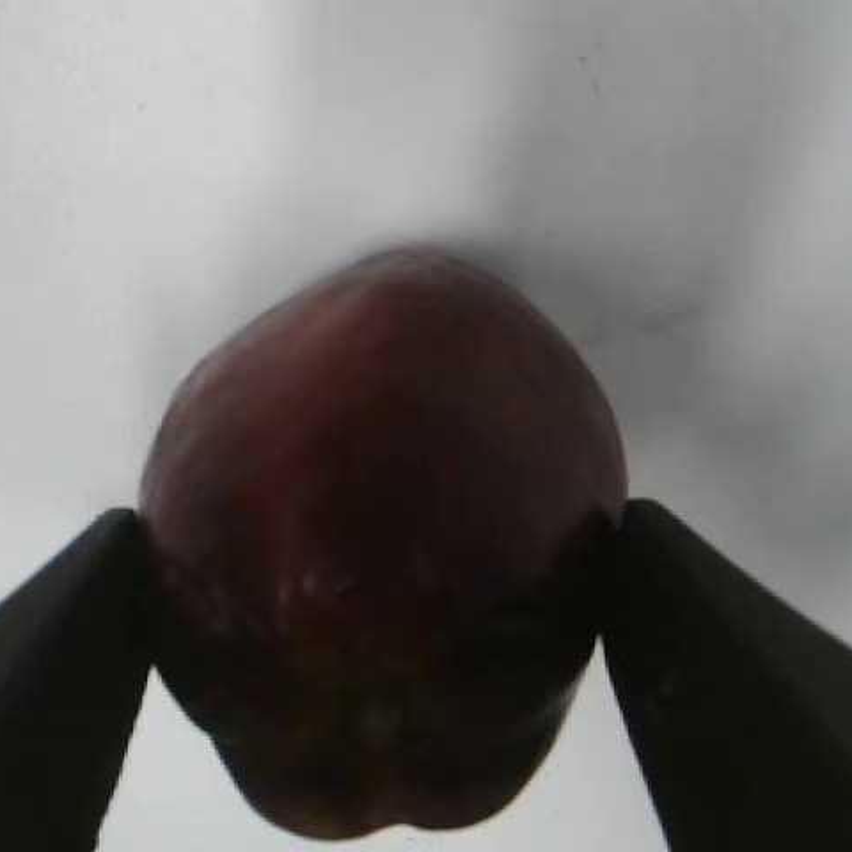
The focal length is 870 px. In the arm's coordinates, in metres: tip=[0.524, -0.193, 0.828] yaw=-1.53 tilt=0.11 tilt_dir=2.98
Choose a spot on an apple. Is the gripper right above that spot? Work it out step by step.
Apple: pixel (380, 446)
Where the gripper would land: (384, 576)
Error right in the picture ≈ -0.001 m
Error up in the picture ≈ 0.029 m
Picture right, in the arm's axes = (cos(yaw), sin(yaw)) = (cos(-1.53), sin(-1.53)) = (0.041, -0.999)
Picture up, in the arm's axes = (-sin(yaw), cos(yaw)) = (0.999, 0.041)
Move = error right × picture right + error up × picture up = -0.001 × (0.041, -0.999) + 0.029 × (0.999, 0.041) = (0.029, 0.002) m
Target = tip + move = (0.524, -0.193) + (0.029, 0.002) = (0.553, -0.191) m
Distance to move = √(0.029² + 0.002²) = 0.029 m
Lined up (within 0.02 m)? 0.029 ≥ 0.02, so no
